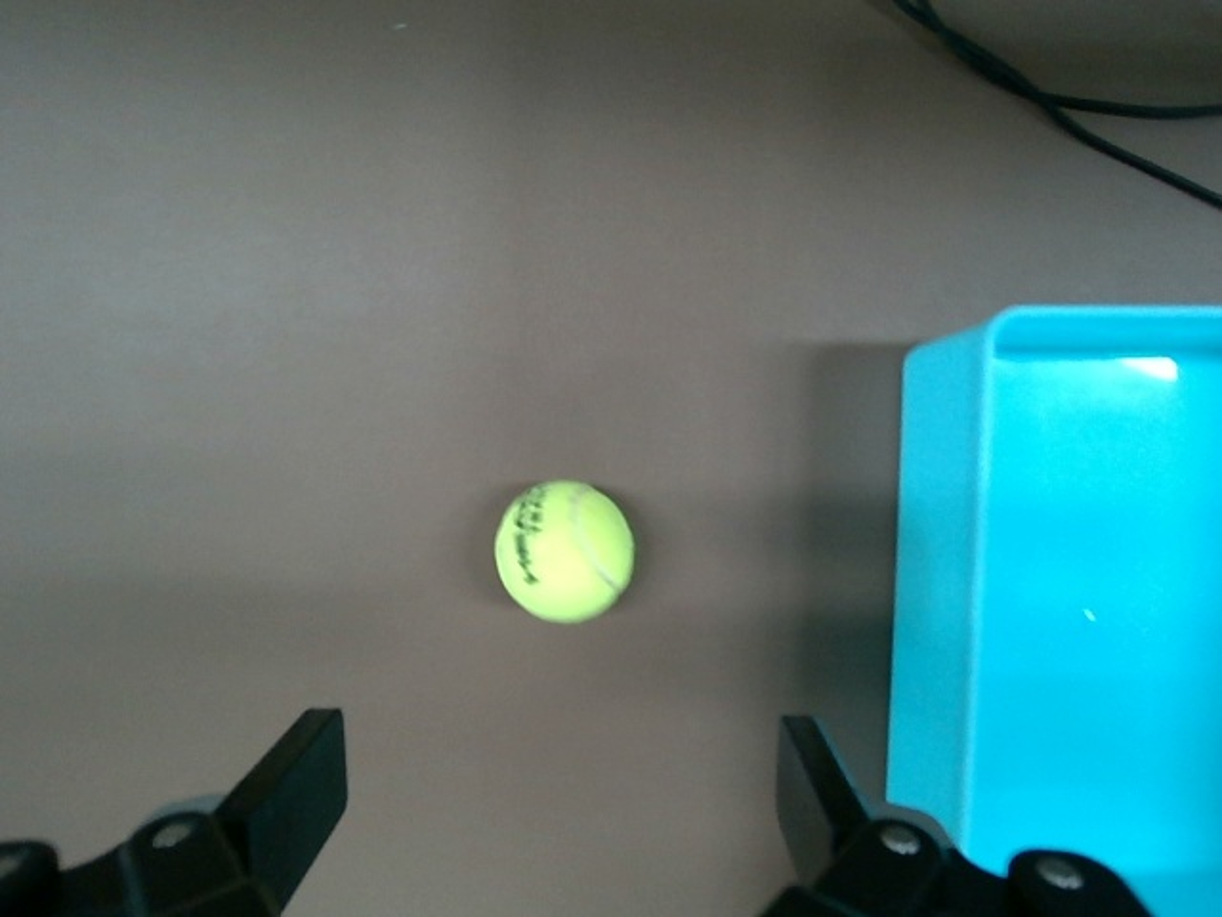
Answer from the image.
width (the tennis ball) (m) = 0.065
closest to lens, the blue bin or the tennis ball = tennis ball
